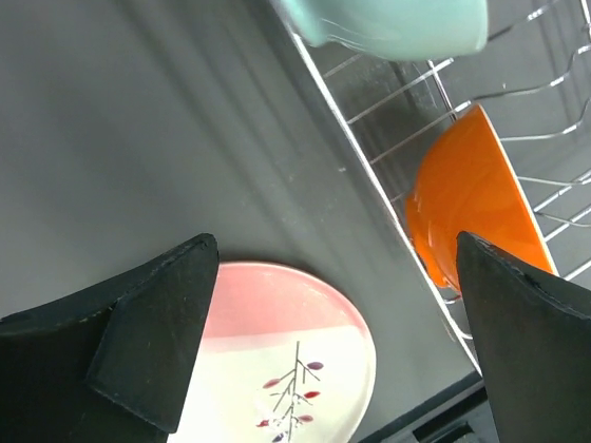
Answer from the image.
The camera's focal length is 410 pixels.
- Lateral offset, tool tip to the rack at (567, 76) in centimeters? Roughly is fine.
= 17 right
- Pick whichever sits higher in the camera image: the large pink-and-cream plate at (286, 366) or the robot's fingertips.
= the robot's fingertips
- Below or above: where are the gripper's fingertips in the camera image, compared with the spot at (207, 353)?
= above
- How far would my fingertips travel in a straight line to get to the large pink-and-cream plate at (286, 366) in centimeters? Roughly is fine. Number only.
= 19
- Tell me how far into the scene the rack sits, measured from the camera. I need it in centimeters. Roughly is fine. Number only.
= 30
